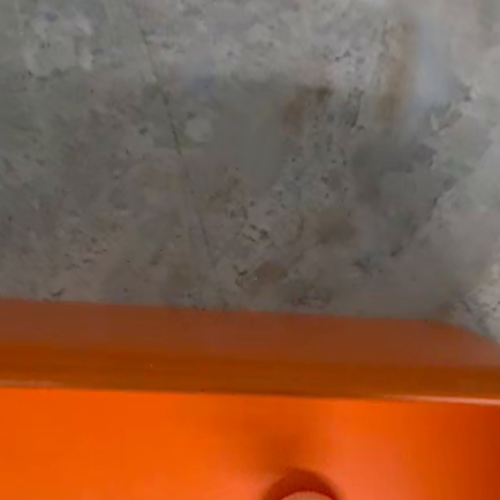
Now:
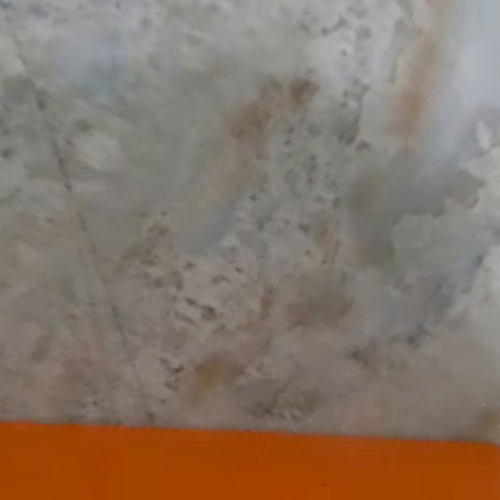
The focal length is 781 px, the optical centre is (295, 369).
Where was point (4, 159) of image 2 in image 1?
[140, 134]
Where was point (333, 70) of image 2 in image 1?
[342, 82]
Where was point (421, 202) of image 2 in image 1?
[397, 163]
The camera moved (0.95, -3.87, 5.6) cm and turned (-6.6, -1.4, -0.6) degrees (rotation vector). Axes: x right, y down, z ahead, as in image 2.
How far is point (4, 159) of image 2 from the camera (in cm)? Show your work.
In image 1: (140, 134)
Lens distortion: small, but non-square pixels can throw off triangulation
Depth ~ 9.9 cm
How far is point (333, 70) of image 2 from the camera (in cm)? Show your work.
In image 1: (342, 82)
Lens distortion: small, but non-square pixels can throw off triangulation
Depth ~ 9.8 cm
